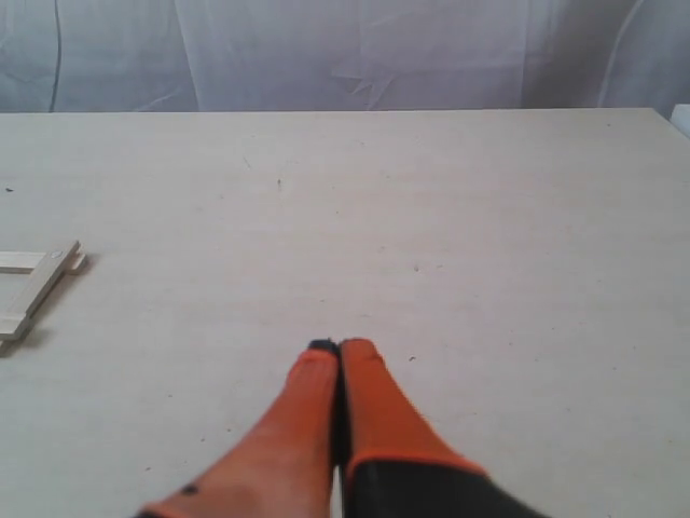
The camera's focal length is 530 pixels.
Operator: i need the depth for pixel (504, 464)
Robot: about 28.2 cm
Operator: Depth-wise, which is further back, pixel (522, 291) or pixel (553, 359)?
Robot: pixel (522, 291)
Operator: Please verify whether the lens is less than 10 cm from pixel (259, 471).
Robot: yes
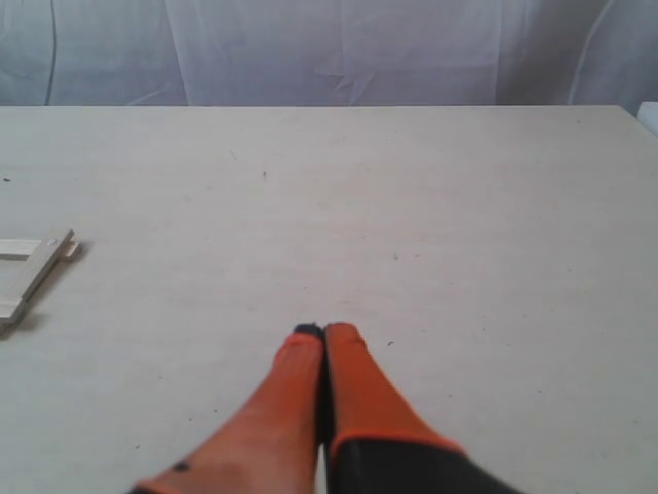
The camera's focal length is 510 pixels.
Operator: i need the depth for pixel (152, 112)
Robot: about 66.4 cm
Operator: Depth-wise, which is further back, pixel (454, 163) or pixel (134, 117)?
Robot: pixel (134, 117)
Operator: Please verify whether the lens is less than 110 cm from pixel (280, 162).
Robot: yes
